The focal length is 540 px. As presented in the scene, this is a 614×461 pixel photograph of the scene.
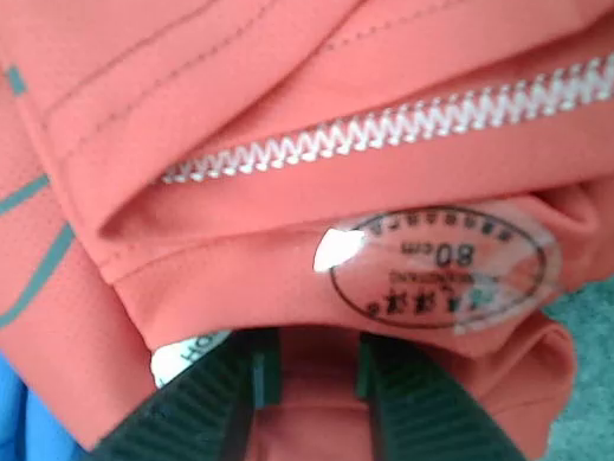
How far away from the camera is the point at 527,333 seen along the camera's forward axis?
12.0cm

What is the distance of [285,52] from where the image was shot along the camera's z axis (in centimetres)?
8.4

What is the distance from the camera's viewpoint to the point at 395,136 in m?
0.087

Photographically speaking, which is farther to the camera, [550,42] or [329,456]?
[329,456]

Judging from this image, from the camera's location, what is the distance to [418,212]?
90mm

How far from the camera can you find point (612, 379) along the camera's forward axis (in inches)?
5.83

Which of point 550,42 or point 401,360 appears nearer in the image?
point 550,42

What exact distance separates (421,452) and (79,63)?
0.084 m

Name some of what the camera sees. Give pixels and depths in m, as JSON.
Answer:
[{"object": "red shirt", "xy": [290, 83], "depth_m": 0.088}]

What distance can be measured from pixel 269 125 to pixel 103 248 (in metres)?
0.040

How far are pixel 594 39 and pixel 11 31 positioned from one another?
0.093 meters

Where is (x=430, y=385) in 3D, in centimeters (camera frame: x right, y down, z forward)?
(2.4, 3.0, 10.4)

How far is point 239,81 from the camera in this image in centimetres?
8.4

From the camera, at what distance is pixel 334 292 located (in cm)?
9.7

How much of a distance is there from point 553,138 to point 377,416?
0.187ft

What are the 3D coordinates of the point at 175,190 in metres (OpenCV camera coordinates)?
(-0.024, -0.007, 0.097)

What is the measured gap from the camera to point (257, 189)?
0.094 meters
